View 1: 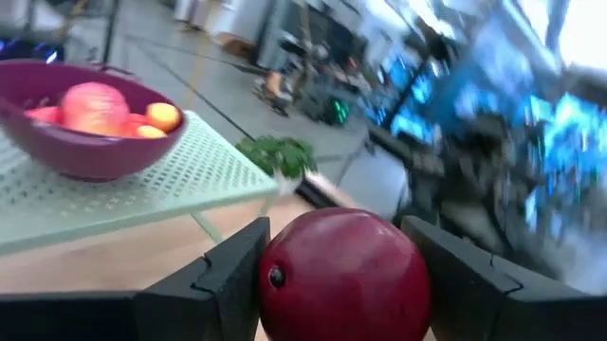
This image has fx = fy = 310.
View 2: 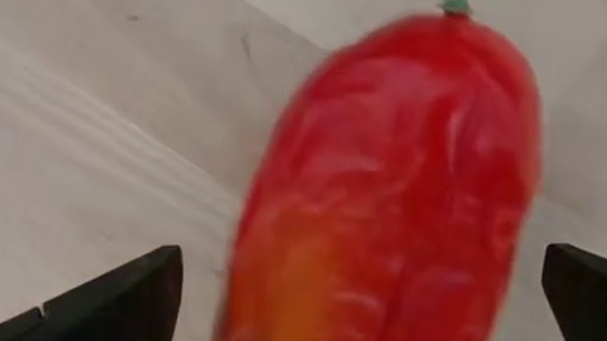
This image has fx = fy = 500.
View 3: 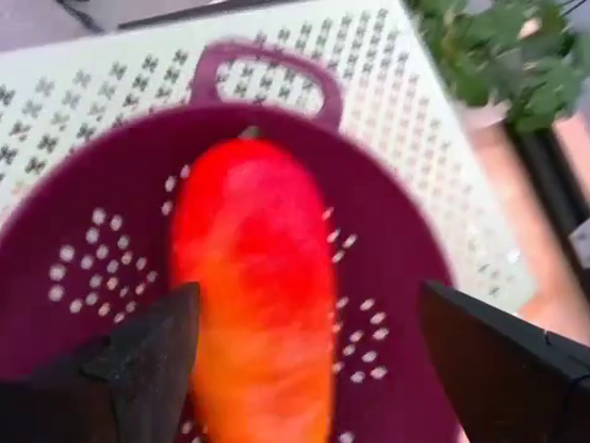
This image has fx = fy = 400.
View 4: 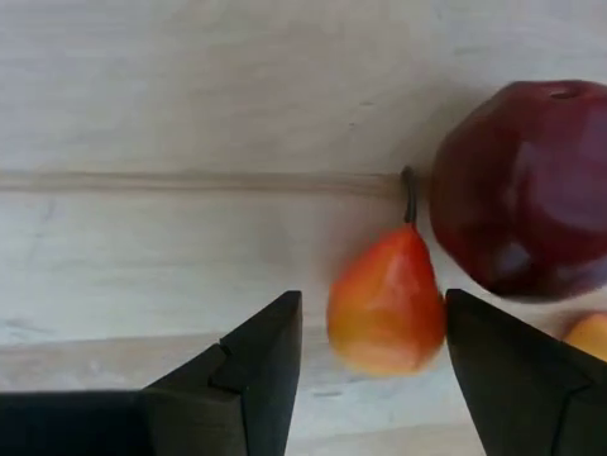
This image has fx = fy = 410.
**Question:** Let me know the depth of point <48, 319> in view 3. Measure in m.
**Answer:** about 0.111 m

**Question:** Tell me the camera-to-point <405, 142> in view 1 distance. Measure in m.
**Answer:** about 1.207 m

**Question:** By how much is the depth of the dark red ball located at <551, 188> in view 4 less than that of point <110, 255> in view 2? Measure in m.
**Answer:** 0.094 m

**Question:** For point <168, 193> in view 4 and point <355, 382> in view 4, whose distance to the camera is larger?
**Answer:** point <355, 382> in view 4

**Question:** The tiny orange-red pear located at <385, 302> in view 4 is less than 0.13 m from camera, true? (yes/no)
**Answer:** yes

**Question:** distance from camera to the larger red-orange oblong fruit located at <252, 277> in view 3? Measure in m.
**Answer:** about 0.117 m

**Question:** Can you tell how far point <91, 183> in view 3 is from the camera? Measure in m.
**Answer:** about 0.111 m

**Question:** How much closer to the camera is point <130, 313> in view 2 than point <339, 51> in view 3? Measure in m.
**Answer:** 0.160 m

